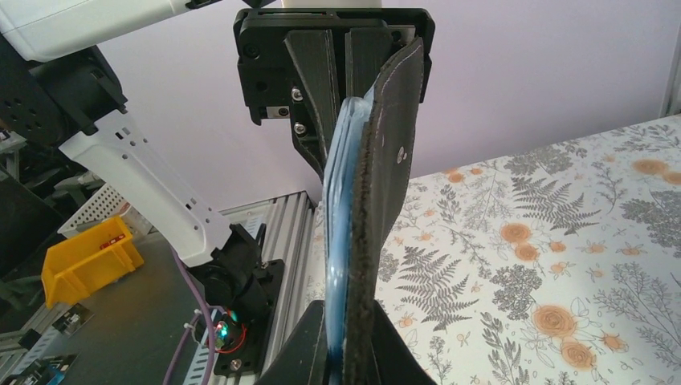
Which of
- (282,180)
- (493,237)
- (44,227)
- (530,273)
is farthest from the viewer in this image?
(44,227)

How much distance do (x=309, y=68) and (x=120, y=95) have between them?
1.039 feet

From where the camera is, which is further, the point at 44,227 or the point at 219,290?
the point at 44,227

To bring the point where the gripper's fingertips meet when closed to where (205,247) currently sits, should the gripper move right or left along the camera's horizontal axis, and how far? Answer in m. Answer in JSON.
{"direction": "left", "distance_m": 0.167}

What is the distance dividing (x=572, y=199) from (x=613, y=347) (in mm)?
238

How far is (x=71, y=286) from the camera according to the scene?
660 mm

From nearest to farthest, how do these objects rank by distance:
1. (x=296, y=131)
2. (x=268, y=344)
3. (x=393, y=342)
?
(x=393, y=342) → (x=296, y=131) → (x=268, y=344)

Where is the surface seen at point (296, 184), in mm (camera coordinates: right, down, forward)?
(-101, -26, 774)

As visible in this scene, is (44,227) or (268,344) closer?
(268,344)

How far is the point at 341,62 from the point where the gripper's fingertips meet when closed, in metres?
0.112

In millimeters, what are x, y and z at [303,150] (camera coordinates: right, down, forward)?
(-19, -23, 175)

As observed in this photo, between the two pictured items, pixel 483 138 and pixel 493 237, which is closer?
pixel 493 237

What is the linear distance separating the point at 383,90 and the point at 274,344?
0.452 metres

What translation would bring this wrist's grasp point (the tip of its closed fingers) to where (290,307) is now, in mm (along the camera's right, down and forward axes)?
(-82, 139, 437)

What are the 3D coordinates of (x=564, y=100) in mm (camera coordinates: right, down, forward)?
(414, -177, 637)

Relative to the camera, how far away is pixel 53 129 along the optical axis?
321 millimetres

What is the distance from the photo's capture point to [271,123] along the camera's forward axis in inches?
27.14

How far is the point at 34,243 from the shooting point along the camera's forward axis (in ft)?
5.982

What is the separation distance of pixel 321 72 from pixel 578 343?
15.63 inches

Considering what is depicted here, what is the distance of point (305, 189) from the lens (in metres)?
0.783

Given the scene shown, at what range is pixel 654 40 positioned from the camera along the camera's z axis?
1.877 feet

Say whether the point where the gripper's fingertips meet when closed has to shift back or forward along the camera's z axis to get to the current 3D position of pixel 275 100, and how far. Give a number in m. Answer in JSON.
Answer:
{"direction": "forward", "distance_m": 0.091}

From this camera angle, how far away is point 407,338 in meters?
0.428

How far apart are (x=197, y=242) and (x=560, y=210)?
51.0cm

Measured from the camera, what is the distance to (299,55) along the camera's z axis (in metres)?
0.149

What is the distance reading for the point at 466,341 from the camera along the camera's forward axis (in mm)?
401

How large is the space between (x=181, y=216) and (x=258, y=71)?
0.287m
